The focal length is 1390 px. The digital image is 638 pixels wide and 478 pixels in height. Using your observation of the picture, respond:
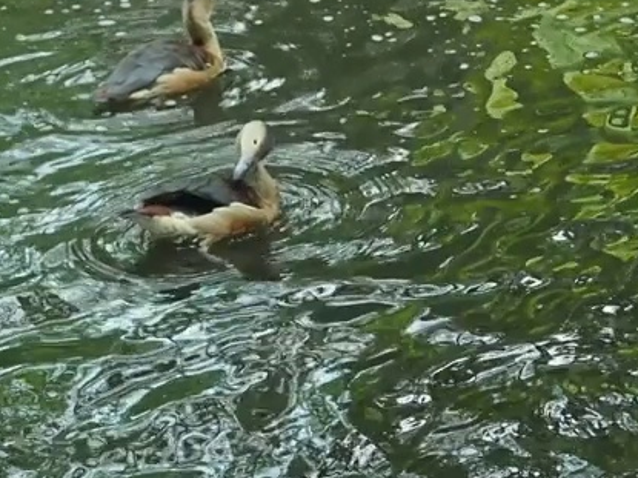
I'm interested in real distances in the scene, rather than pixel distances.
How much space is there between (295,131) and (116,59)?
1614 mm

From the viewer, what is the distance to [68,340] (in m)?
5.30

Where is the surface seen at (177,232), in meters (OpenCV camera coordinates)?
(-0.60, -0.03, 5.89)

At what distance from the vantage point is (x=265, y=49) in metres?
8.25

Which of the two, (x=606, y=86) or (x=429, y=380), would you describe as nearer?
(x=429, y=380)

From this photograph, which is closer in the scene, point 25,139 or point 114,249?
point 114,249

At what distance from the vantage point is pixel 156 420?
4.80 meters

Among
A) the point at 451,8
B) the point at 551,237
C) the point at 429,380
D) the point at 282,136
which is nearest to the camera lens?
the point at 429,380

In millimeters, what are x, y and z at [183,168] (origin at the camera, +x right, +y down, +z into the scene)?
(-653, -341, 6680)

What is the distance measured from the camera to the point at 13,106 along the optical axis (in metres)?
7.46

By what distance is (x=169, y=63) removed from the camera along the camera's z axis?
7.61 meters

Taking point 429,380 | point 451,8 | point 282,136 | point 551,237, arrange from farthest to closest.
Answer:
point 451,8 → point 282,136 → point 551,237 → point 429,380

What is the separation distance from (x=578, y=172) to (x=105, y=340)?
246 cm

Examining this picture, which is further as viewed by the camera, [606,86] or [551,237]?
[606,86]

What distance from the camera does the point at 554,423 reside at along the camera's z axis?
4695 millimetres

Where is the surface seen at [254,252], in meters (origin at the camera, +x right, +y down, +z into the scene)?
(-0.28, 0.06, 5.97)

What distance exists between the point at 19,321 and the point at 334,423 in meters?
1.43

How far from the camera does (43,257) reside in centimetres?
590

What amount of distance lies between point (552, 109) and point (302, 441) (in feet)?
10.3

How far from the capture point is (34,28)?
8.54 metres

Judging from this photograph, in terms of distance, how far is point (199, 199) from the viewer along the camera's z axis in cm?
595

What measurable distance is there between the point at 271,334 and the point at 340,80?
106 inches

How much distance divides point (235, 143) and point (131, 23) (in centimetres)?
237
